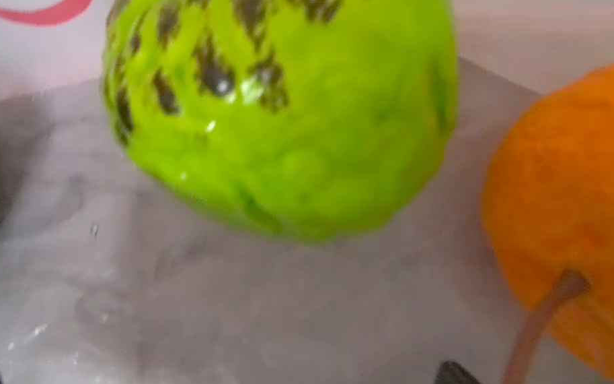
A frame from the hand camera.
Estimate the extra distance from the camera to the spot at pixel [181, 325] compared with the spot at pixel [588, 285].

3.9 centimeters

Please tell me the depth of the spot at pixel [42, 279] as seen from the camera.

13.2 centimeters

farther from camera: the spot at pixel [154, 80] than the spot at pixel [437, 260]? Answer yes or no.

no

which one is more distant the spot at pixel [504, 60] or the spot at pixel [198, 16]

the spot at pixel [504, 60]

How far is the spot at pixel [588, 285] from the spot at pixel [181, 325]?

9.6 centimeters

